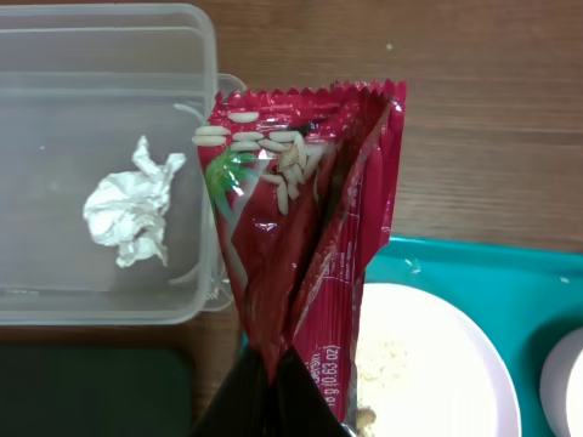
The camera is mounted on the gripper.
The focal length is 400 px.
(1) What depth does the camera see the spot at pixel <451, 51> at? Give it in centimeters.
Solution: The distance between the lens and the spot at pixel <451, 51> is 33.7 cm.
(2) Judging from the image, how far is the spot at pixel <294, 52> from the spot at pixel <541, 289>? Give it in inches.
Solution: Measured in 3D, the distance from the spot at pixel <294, 52> to the spot at pixel <541, 289> is 10.7 in.
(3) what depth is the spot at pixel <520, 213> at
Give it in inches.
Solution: The distance between the lens and the spot at pixel <520, 213> is 12.6 in.
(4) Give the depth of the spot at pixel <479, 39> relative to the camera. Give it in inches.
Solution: From where the picture was taken, the spot at pixel <479, 39> is about 13.3 in away.
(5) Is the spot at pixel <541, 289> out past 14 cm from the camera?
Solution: Yes
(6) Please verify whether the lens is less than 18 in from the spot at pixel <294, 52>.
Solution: Yes
